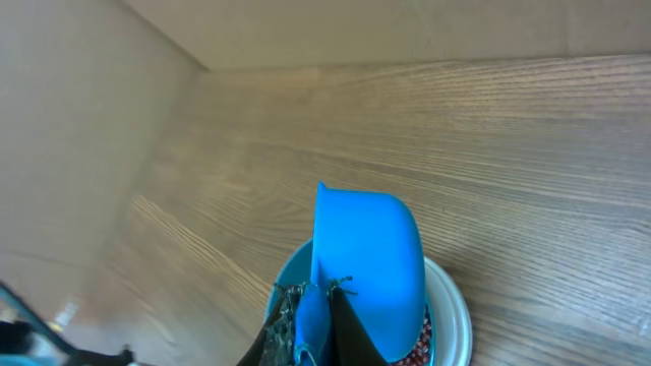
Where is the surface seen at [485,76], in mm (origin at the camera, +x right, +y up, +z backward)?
(198, 128, -399)

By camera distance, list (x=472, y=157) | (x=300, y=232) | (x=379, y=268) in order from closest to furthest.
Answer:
(x=379, y=268) → (x=472, y=157) → (x=300, y=232)

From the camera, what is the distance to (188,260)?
0.62 m

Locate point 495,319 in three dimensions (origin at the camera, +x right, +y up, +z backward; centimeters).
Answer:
(15.7, -12.6, -29.7)

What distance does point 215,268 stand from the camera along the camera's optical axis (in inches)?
22.05

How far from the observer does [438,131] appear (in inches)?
16.05

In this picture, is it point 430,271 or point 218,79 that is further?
point 218,79

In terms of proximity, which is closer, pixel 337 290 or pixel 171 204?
pixel 337 290

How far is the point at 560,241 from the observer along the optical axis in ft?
0.95

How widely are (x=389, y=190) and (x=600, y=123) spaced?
0.720 ft

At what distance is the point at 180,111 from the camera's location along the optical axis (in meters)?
0.91

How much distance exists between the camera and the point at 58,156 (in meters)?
0.76

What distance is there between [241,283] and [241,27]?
45.6 centimetres

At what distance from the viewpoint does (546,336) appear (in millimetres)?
272

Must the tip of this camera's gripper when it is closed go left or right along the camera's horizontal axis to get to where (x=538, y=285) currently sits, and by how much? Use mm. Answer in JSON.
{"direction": "right", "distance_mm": 190}

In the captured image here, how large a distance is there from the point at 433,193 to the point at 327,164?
17.5 cm

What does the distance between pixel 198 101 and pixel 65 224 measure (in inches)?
17.45

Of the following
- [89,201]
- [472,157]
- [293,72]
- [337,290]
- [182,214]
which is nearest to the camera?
[337,290]

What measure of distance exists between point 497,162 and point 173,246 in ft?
1.98

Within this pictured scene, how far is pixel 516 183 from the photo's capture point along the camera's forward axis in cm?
33.2

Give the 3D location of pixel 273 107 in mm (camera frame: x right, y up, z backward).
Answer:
(-97, 146, -647)

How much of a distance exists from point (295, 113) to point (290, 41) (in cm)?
12.5

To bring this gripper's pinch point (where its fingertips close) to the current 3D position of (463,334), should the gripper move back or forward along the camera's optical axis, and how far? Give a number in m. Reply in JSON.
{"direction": "forward", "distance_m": 0.192}

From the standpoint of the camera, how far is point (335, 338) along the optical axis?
64mm

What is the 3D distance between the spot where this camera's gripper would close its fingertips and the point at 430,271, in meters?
0.24

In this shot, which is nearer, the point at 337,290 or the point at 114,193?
the point at 337,290

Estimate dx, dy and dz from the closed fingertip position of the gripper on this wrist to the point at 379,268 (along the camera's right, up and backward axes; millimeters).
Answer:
(19, 6, -16)
